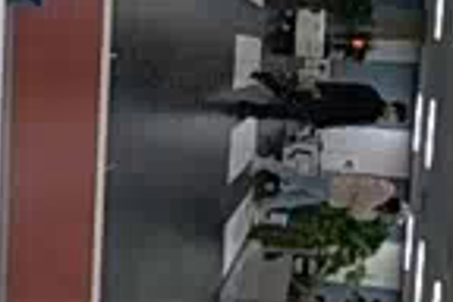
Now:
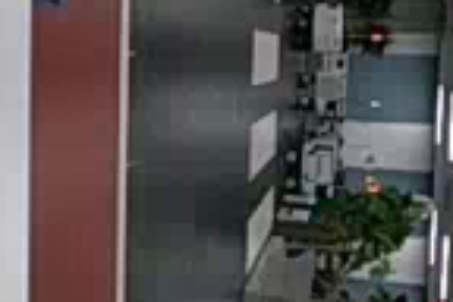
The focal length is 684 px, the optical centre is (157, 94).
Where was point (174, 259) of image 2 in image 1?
[151, 261]
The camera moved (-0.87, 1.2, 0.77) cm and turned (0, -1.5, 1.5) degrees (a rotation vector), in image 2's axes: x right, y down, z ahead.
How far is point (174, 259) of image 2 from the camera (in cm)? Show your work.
Match in image 1: (151, 261)
Lens distortion: small
Without the rotation = (151, 261) rotated by (0, 1.5, -1.5) degrees = (173, 261)
Shift in y = 261 − 259 = 2 px, too small to triangulate
Estimated depth ≈ 423.1 cm
